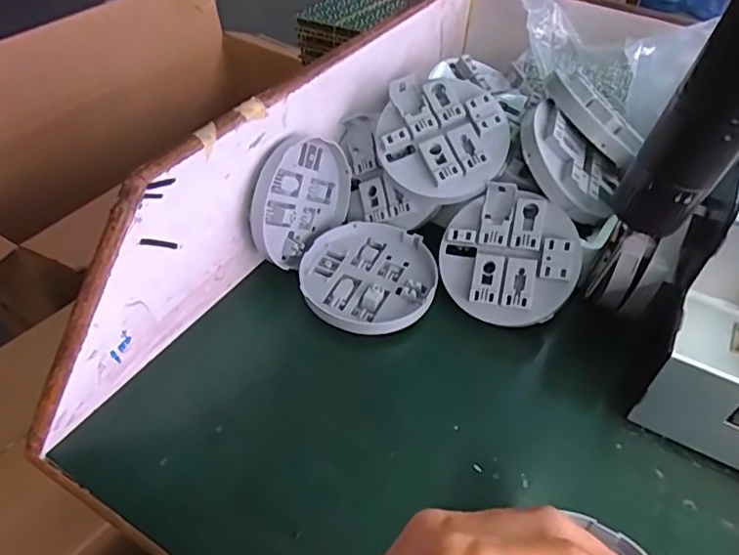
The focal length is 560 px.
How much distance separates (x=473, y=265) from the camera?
433 mm

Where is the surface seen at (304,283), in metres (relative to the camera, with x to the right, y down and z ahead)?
(-0.050, 0.005, 0.432)

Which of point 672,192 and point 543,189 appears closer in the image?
point 672,192

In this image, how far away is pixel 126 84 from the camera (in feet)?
4.265

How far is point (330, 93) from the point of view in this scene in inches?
17.81

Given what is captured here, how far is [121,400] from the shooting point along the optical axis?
14.88 inches

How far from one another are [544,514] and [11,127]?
1226mm

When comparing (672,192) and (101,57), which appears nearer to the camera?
(672,192)

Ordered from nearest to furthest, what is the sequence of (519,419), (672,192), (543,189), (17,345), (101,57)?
(672,192) → (519,419) → (543,189) → (17,345) → (101,57)

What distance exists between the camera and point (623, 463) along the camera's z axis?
36.1 cm

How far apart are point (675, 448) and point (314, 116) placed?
352 millimetres

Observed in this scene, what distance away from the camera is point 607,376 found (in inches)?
15.75

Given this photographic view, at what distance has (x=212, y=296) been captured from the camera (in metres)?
0.429

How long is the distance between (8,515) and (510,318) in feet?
1.857

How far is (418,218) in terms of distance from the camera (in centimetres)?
47.0

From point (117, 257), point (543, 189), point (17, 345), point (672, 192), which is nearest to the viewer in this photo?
point (672, 192)

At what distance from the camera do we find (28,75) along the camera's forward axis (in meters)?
1.058

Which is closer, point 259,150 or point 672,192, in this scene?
point 672,192

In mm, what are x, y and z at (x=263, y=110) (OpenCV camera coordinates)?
(-73, -115, 390)

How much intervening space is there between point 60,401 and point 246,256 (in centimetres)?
16.7

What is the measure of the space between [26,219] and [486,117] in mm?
1272

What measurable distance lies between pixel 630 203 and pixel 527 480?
0.604ft

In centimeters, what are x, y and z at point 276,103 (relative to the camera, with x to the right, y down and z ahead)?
(-6.6, -12.3, 39.8)
